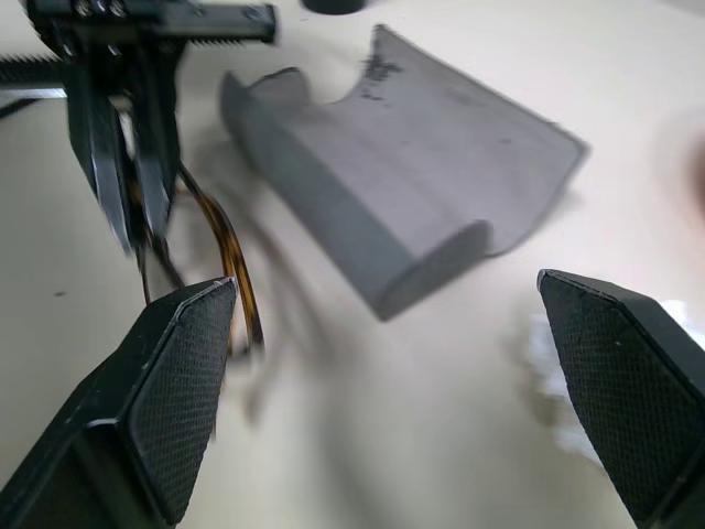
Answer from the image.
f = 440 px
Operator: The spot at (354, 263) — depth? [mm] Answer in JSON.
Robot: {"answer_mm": 166}
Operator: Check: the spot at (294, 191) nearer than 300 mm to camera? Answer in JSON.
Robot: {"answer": true}
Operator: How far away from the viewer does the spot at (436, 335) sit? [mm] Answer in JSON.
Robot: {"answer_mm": 172}
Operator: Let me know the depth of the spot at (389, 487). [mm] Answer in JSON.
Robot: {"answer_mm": 137}
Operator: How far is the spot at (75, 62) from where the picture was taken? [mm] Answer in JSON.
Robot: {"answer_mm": 146}
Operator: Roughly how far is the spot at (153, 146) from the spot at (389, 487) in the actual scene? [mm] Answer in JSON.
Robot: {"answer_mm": 140}
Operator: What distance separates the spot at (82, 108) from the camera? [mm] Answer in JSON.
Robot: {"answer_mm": 146}
